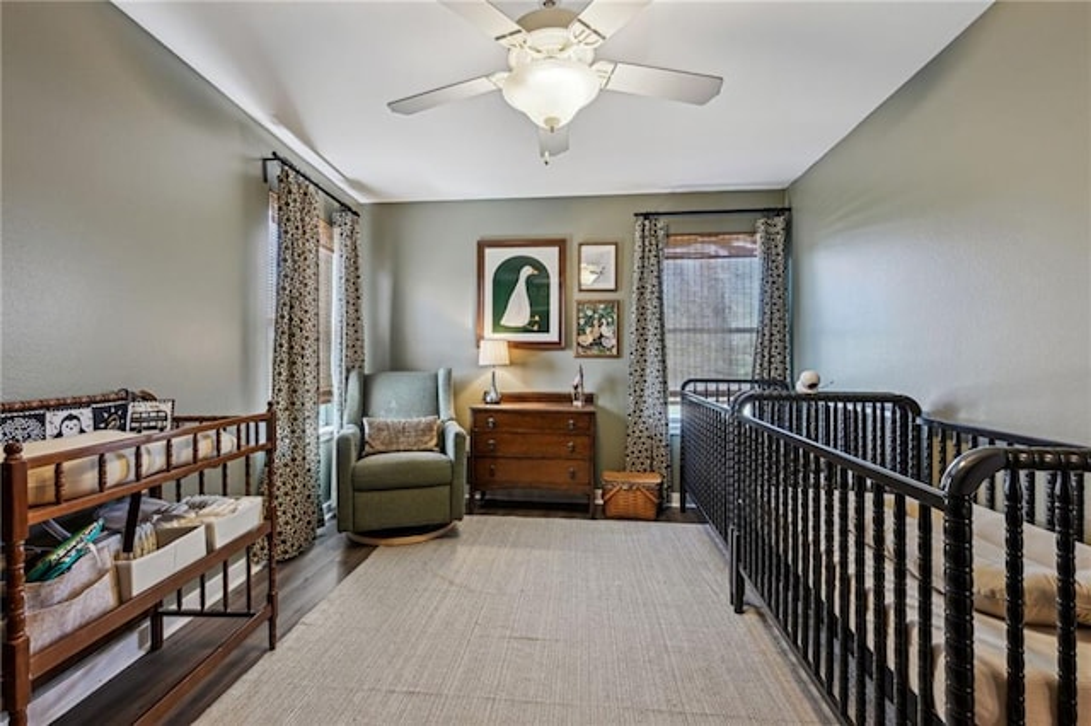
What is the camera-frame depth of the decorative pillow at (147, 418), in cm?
181.8
